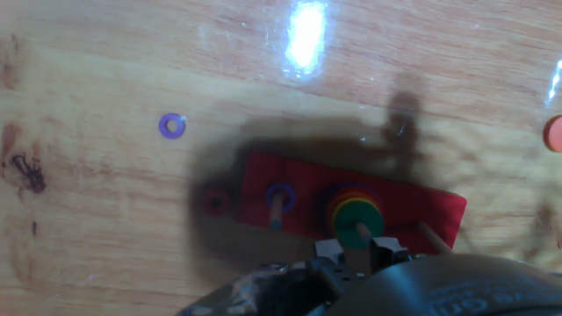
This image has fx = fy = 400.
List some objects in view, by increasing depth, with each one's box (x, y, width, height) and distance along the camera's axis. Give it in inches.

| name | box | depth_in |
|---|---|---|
| green ring | [334, 201, 50, 47] | 11.2 |
| orange disc | [326, 191, 54, 43] | 11.7 |
| red ring | [325, 186, 57, 50] | 11.9 |
| purple ring | [159, 113, 26, 27] | 12.1 |
| purple ring | [266, 183, 30, 29] | 12.5 |
| purple ring | [320, 182, 63, 56] | 12.7 |
| red ring | [202, 188, 29, 28] | 12.8 |
| red wooden peg board | [236, 153, 230, 101] | 12.8 |

